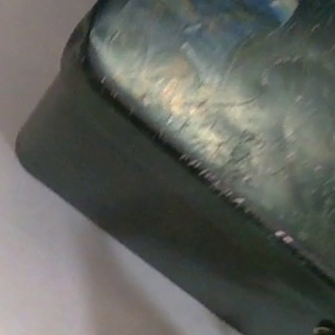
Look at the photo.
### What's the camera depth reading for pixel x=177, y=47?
5.1 inches

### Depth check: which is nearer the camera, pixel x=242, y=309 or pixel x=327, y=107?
pixel x=327, y=107

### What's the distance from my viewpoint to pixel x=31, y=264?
7.3 inches

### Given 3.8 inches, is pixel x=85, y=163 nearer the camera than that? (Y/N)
N

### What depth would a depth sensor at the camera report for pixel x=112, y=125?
5.0 inches

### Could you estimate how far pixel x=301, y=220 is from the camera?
5.3 inches

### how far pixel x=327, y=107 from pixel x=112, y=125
2.3 inches

